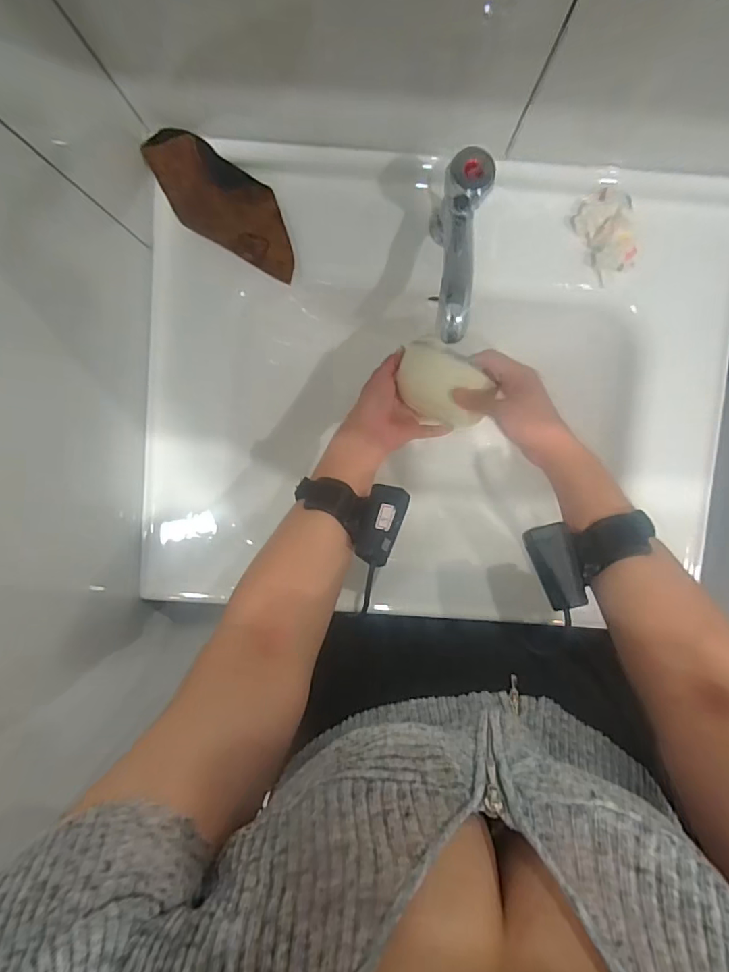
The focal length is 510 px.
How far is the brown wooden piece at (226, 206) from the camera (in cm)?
50.3
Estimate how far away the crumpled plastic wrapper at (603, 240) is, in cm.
50.9
